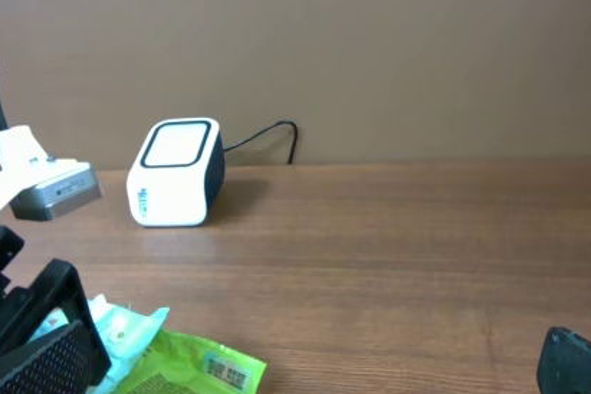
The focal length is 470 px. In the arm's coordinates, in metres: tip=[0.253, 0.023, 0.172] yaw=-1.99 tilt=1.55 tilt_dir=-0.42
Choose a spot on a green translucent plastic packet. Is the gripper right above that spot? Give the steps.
Green translucent plastic packet: at (190, 386)
Where the gripper would land: below the picture
Error right in the picture: about -0.093 m
Error up in the picture: about 0.136 m
Picture right, in the arm's axes = (cos(yaw), sin(yaw)) = (cos(-1.99), sin(-1.99)) = (-0.407, -0.913)
Picture up, in the arm's axes = (-sin(yaw), cos(yaw)) = (0.913, -0.407)
Move = error right * picture right + error up * picture up = -0.093 * (-0.407, -0.913) + 0.136 * (0.913, -0.407) = (0.162, 0.030) m
New position = tip + move = (0.253, 0.023) + (0.162, 0.030) = (0.415, 0.053) m
Distance to move = sqrt(0.162^2 + 0.030^2) = 0.165 m
Lined up (within 0.02 m)? 0.165 >= 0.02, so no
